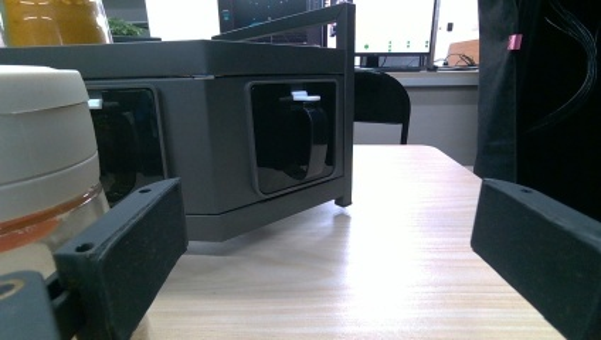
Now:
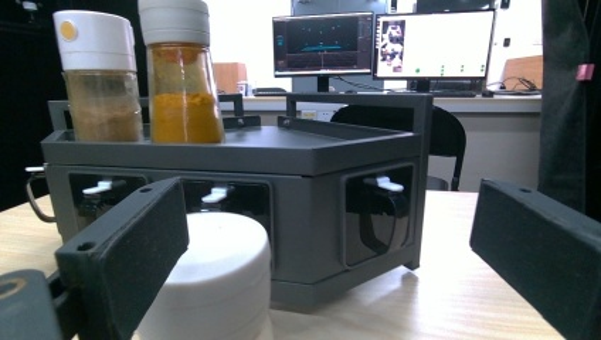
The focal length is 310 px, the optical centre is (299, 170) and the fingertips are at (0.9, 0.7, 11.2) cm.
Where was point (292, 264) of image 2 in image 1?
[191, 191]
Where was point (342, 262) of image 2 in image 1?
[254, 189]
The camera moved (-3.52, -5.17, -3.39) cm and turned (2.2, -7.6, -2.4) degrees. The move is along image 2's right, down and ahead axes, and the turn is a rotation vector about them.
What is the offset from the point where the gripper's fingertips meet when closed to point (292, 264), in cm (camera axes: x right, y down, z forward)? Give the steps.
In image 1: (191, 191)
Lens distortion: small
Without the rotation = (191, 191) rotated by (-2.2, 7.6, 2.4) degrees = (234, 198)
Parallax in y = 198 - 264 = -66 px
Pixels from centre = 198 - 170 = 28 px
Depth = (focal length * move down - pixels from centre * move ahead) / parallax = (310 * (-5.17) - 28 * (-3.39)) / (-66) = (-1602.7 - (-94.92)) / (-66) = -1507.78 / (-66) = 22.8 cm
Right of the camera = (x - centre x) * depth / focal length = (292 - 299) * 22.8 / 310 = -0.5 cm
Down from the camera = (y - centre y) * depth / focal length = (264 - 170) * 22.8 / 310 = 6.9 cm
Offset = (right, down, depth) - fingertips = (-0.5, 6.9, 22.8) - (0.9, 0.7, 11.2) = (-1.4, 6.2, 11.6) cm
Between the fingers? no
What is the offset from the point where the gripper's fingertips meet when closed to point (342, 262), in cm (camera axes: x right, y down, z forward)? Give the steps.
In image 1: (254, 189)
Lens distortion: small
Without the rotation = (254, 189) rotated by (-2.2, 7.6, 2.4) degrees = (294, 200)
Parallax in y = 200 - 262 = -62 px
Pixels from centre = 200 - 170 = 30 px
Depth = (focal length * move down - pixels from centre * move ahead) / parallax = (310 * (-5.17) - 30 * (-3.39)) / (-62) = (-1602.7 - (-101.7)) / (-62) = -1501 / (-62) = 24.2 cm
Right of the camera = (x - centre x) * depth / focal length = (342 - 299) * 24.2 / 310 = 3.4 cm
Down from the camera = (y - centre y) * depth / focal length = (262 - 170) * 24.2 / 310 = 7.2 cm
Offset = (right, down, depth) - fingertips = (3.4, 7.2, 24.2) - (0.9, 0.7, 11.2) = (2.5, 6.5, 13.0) cm
Between the fingers? no
